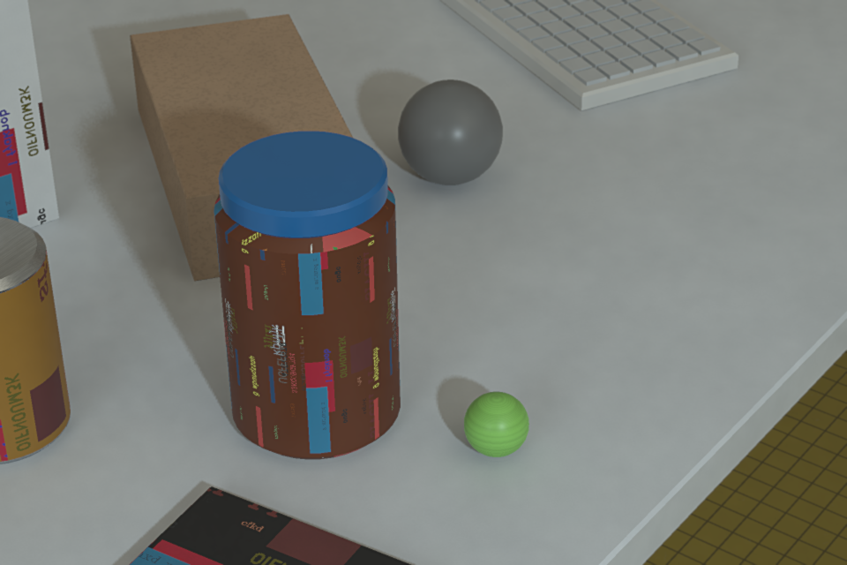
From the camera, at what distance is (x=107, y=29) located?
4.489 feet

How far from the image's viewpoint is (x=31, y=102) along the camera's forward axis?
1.093 m

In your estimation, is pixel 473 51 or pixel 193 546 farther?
pixel 473 51

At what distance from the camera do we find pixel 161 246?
1.115 metres

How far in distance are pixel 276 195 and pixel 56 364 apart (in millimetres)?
159

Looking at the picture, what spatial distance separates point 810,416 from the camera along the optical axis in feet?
8.115

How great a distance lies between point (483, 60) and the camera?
1.318 m

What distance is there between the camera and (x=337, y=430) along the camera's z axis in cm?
92.7

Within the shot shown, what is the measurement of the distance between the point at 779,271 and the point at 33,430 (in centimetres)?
44.3

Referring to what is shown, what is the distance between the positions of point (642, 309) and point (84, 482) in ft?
1.096

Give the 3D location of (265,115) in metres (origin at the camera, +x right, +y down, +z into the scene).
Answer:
(-0.098, -0.103, 1.131)

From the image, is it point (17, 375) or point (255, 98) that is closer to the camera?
point (17, 375)

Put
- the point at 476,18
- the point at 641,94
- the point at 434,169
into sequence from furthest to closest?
1. the point at 476,18
2. the point at 641,94
3. the point at 434,169

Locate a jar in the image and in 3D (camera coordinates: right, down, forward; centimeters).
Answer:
(309, 293), at (-5.5, 0.5, 87.8)

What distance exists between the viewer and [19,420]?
0.928 metres

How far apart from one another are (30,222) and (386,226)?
1.091 feet

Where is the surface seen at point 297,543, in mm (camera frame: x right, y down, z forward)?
(-60, 125, 874)

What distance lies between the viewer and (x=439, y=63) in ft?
4.315
